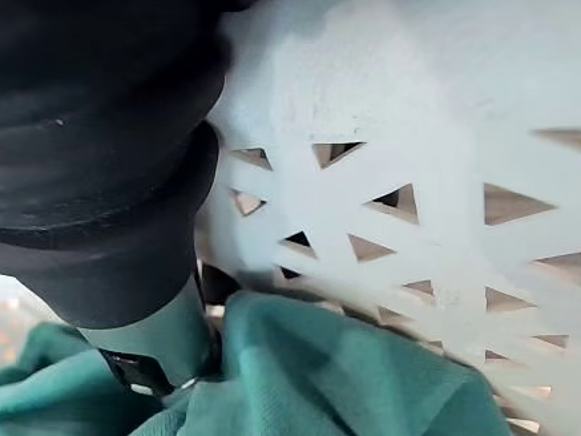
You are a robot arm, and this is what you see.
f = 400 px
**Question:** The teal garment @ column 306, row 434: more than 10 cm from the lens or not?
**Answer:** no

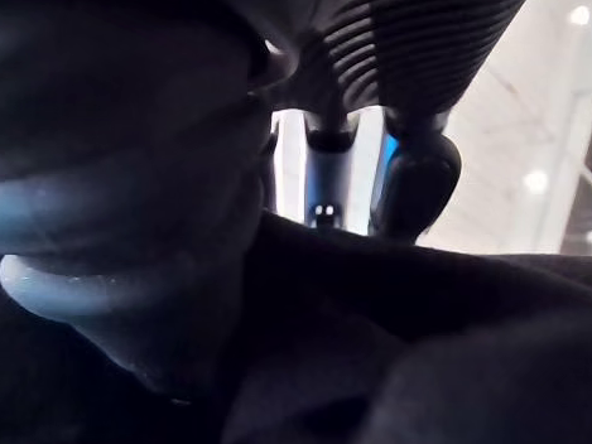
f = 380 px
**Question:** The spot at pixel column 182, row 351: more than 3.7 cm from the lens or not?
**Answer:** yes

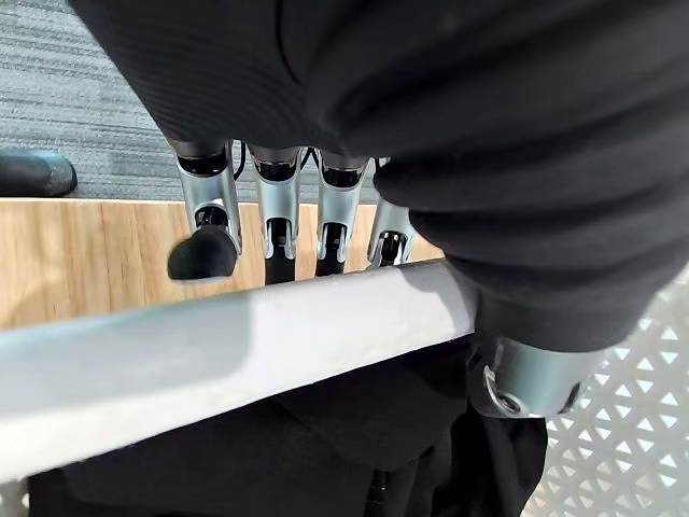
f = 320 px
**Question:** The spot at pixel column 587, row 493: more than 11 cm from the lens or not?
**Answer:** yes

